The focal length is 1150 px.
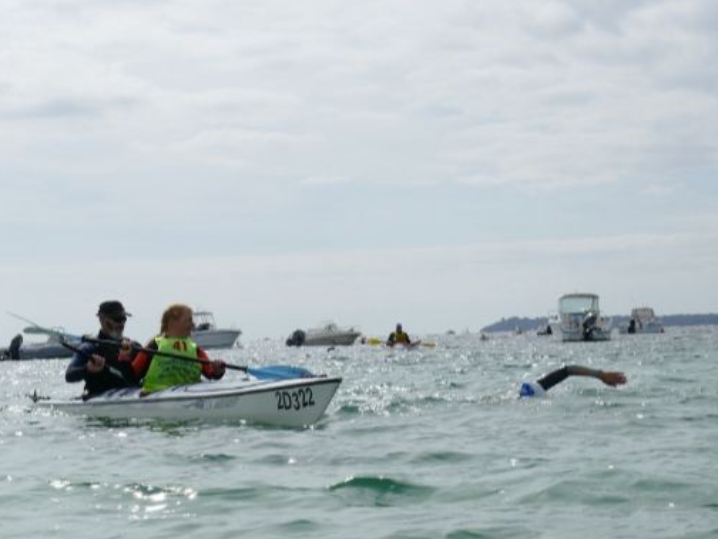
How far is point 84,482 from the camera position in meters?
9.80

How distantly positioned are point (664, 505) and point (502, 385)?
15621 millimetres

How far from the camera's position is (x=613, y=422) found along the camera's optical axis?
44.9 ft

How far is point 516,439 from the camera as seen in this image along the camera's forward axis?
1206 centimetres

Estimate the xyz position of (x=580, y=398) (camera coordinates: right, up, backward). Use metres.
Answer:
(3.38, -1.97, -17.38)

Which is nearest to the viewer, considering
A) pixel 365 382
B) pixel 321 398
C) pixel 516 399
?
pixel 321 398

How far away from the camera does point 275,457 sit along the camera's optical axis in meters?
11.2

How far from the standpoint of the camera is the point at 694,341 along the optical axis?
213 feet

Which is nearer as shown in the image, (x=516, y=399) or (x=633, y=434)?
(x=633, y=434)

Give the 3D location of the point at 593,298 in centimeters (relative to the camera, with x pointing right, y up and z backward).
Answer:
(1626, -203, -7909)

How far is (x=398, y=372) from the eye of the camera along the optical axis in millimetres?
32796

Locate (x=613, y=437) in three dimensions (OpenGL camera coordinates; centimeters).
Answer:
(269, -177, -1203)

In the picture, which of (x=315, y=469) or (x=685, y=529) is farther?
(x=315, y=469)

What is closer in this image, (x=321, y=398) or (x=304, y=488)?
(x=304, y=488)

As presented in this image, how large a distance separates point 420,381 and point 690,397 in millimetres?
9448

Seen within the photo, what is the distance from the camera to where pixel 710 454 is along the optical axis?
33.7 ft

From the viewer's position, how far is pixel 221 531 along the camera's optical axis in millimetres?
7361

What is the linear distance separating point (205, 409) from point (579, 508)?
796cm

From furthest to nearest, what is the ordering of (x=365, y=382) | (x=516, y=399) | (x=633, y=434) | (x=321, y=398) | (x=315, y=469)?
(x=365, y=382) > (x=516, y=399) > (x=321, y=398) > (x=633, y=434) > (x=315, y=469)

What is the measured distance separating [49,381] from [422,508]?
100 feet

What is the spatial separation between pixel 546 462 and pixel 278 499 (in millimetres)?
2666

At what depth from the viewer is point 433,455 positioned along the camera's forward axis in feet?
35.9

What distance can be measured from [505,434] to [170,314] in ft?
16.2
